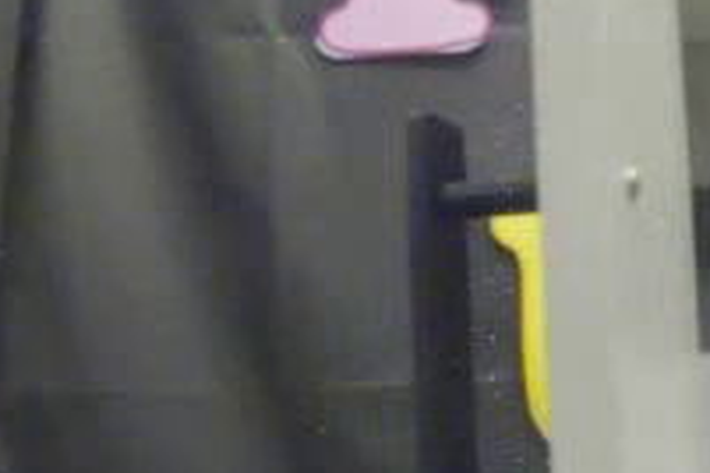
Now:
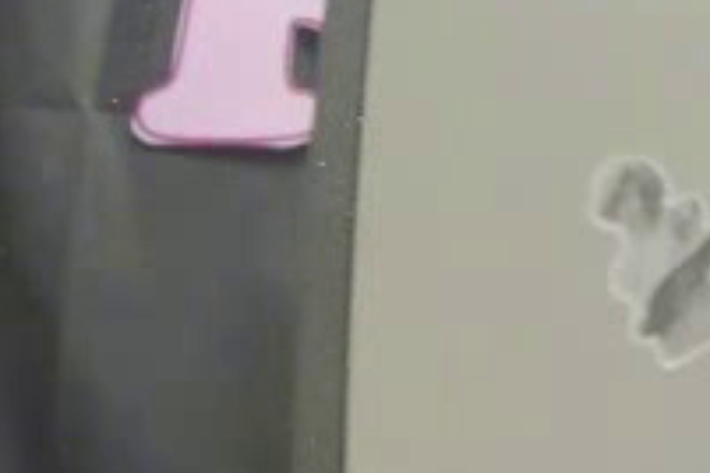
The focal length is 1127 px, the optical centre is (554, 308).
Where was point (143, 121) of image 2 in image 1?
[325, 39]
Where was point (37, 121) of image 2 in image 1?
[228, 47]
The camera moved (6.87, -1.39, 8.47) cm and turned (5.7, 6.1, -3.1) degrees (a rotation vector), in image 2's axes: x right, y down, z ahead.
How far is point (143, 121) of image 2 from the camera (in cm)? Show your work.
Match in image 1: (325, 39)
Lens distortion: too large to triangulate
Depth ≈ 100.0 cm
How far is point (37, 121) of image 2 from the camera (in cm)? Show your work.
Match in image 1: (228, 47)
Lens distortion: too large to triangulate
Depth ≈ 97.6 cm
